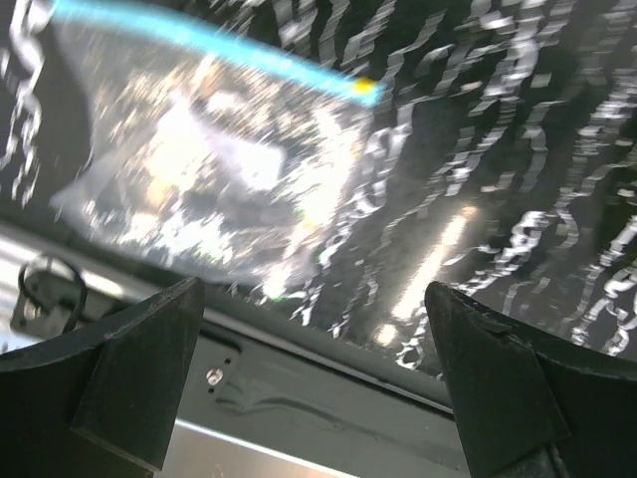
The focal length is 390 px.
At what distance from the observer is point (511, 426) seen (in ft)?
0.272

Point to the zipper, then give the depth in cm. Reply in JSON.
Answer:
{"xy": [198, 45], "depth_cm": 28.7}

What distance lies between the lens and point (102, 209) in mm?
323

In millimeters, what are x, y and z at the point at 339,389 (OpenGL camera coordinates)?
(21, -157, -414)

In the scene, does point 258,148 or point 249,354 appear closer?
point 258,148

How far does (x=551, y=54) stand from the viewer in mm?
312

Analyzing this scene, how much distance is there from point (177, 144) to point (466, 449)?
0.951 feet

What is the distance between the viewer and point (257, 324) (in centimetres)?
37.9

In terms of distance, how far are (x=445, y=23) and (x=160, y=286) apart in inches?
12.81

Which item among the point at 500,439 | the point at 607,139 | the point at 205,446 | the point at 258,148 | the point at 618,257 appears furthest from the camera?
the point at 205,446

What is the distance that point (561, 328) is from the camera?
1.357ft

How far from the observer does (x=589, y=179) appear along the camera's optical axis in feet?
1.164

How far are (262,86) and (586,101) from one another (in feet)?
0.902

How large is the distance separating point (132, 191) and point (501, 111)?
0.316 meters

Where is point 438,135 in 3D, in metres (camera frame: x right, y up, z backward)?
(0.100, 0.090, -0.328)

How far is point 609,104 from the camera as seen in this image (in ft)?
1.088

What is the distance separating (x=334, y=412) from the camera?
423mm

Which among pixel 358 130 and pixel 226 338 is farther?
pixel 226 338
